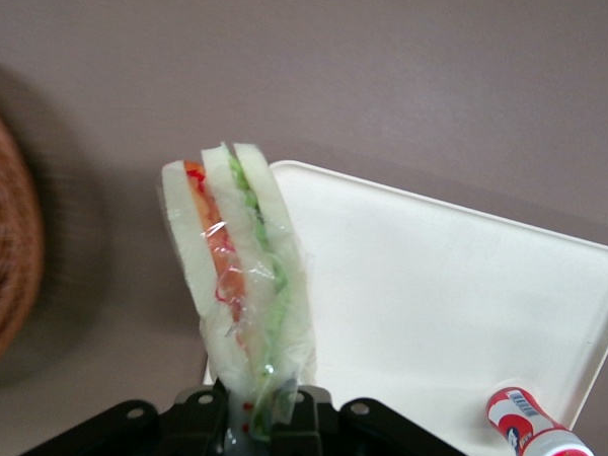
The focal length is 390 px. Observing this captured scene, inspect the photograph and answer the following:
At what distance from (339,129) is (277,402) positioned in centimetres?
26.0

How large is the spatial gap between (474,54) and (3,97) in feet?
1.249

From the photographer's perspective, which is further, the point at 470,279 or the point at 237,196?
the point at 470,279

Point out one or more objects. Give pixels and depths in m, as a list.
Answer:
- sandwich (238, 284): 0.149 m
- red-and-white container (540, 445): 0.324 m

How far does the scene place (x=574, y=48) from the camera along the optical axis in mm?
332

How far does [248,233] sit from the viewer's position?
163 millimetres

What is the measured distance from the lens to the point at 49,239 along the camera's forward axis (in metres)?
0.335

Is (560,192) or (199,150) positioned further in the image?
(560,192)

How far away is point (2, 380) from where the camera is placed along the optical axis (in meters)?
0.357

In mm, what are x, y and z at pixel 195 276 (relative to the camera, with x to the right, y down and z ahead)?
(-43, 19, 154)

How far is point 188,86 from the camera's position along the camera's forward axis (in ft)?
1.050

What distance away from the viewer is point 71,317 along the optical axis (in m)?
0.350

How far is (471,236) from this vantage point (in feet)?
1.174

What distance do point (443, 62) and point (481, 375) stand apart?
0.982 ft

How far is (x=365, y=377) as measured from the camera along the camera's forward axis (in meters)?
0.379

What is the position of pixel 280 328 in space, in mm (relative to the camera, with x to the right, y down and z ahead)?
(-9, 36, 140)

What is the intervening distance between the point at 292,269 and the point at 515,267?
294mm

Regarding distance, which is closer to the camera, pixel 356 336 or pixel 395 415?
pixel 395 415
